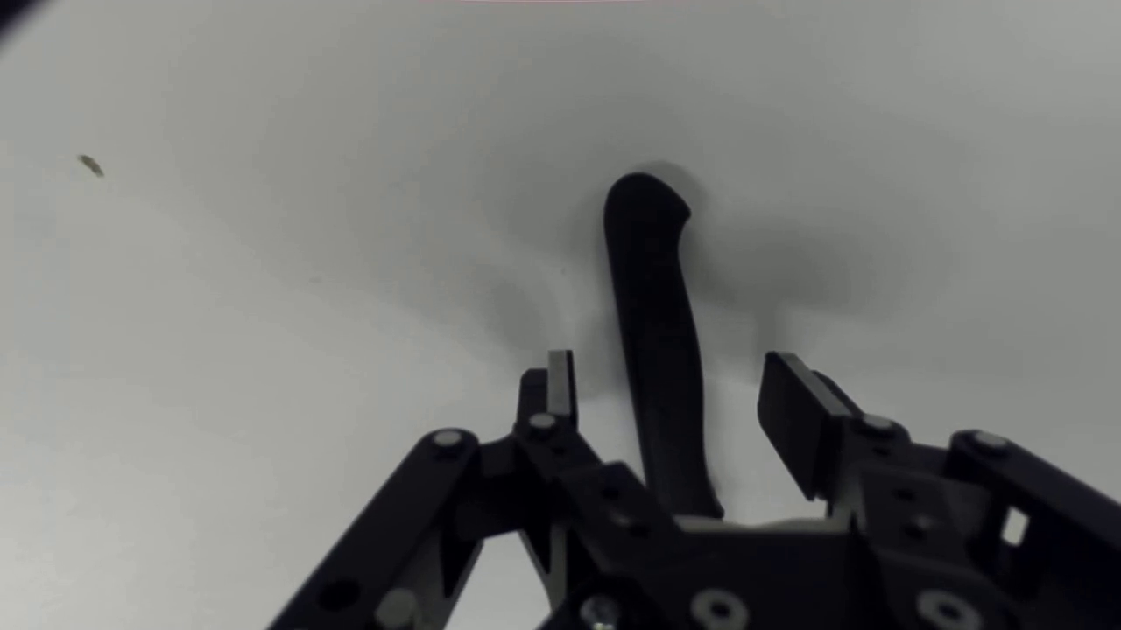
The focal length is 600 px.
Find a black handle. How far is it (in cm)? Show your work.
Location: (644, 211)
Edges: (624, 351), (698, 343)
Size in pixels = √((698 - 624)² + (351 - 343)²) = 74 px
Real size ≈ 2.1 cm
Distance = focal length × real size / size in pixels = 600 × 2.1 / 74 = 17.0 cm
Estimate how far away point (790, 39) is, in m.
0.17
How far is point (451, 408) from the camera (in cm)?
17.2
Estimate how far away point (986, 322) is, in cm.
17.8
